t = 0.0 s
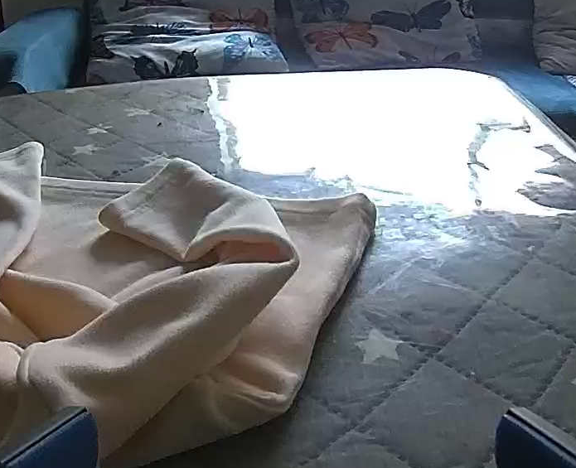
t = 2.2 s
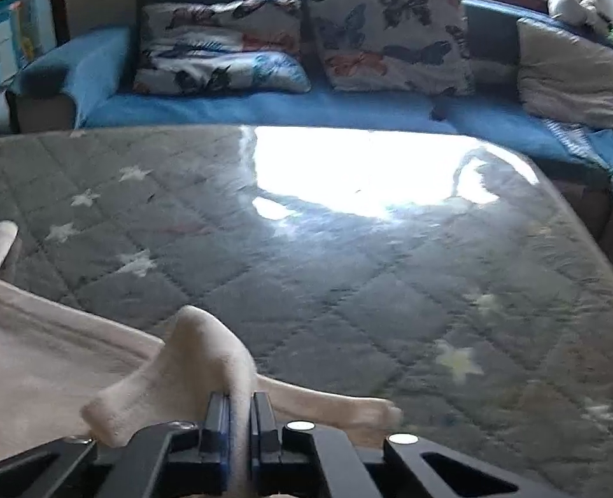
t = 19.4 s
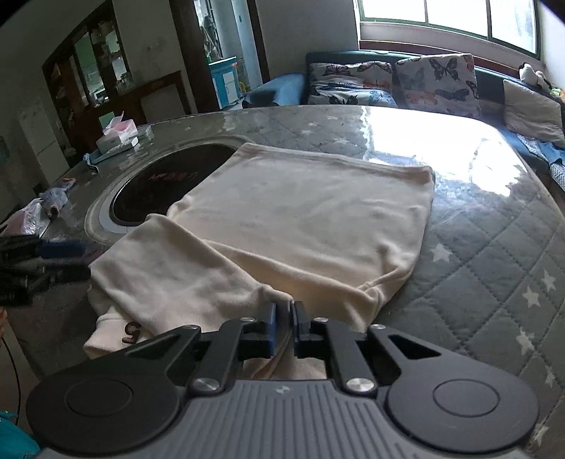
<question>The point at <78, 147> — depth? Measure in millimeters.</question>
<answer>3185 mm</answer>
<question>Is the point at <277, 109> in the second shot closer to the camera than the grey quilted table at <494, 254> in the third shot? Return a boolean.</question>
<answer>False</answer>
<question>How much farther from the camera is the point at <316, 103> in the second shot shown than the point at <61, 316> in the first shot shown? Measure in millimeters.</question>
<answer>1218 mm</answer>
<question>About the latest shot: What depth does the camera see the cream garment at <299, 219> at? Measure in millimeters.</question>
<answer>247 mm</answer>
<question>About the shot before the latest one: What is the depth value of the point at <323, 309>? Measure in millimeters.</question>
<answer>257 mm</answer>
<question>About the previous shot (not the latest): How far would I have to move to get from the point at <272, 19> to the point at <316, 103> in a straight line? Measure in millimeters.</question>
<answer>450 mm</answer>
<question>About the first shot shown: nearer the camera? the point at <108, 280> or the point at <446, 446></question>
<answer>The point at <446, 446></answer>
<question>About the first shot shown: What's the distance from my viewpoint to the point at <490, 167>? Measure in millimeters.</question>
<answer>441 mm</answer>
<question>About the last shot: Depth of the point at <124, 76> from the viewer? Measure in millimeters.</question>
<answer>2051 mm</answer>
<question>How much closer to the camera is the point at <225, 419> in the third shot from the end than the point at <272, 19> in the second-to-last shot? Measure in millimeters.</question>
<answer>1410 mm</answer>
